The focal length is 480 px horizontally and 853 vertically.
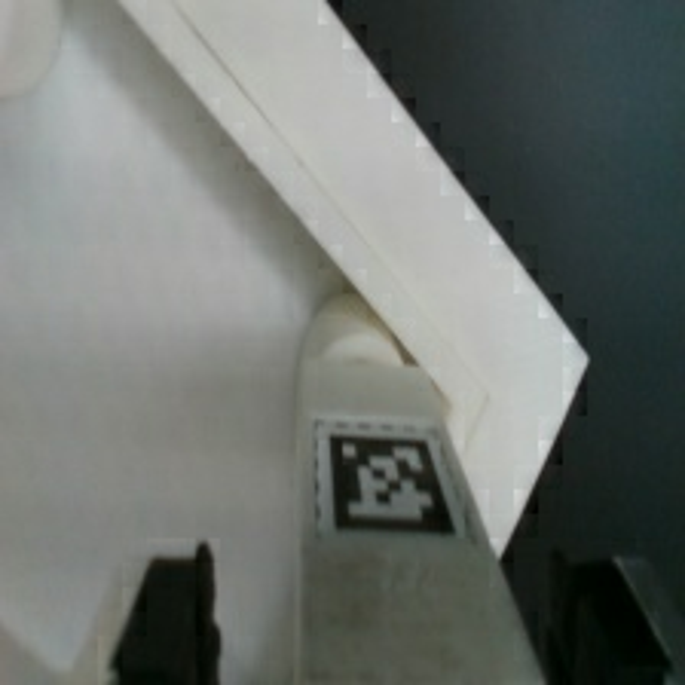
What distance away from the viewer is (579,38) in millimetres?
148

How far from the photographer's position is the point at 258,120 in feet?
0.379

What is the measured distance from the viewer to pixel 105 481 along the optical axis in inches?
6.11

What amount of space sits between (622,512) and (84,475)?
0.185 meters

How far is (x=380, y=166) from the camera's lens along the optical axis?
4.71 inches

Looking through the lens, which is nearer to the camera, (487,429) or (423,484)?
(423,484)

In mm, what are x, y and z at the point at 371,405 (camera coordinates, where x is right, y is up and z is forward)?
(5, -9, 109)

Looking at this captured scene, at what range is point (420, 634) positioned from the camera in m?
0.066

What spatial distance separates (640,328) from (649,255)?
0.047ft

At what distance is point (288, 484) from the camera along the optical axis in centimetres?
16.0

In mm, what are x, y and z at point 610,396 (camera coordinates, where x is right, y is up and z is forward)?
(91, -11, 168)

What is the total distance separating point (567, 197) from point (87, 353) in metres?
0.153

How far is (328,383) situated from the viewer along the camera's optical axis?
0.374 ft

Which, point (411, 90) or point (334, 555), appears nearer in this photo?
point (334, 555)

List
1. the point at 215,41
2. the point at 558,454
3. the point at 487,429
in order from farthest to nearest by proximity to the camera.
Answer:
the point at 558,454 > the point at 487,429 > the point at 215,41

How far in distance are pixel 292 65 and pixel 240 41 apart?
0.012 metres

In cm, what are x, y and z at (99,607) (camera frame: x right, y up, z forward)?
(-8.3, -5.1, 16.2)

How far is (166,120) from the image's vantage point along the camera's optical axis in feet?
0.455

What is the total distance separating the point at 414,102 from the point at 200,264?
0.231 feet

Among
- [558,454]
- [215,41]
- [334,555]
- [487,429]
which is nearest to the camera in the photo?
[334,555]

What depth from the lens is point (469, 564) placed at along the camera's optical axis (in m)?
0.076

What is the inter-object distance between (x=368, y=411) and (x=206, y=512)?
77mm

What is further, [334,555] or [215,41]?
[215,41]
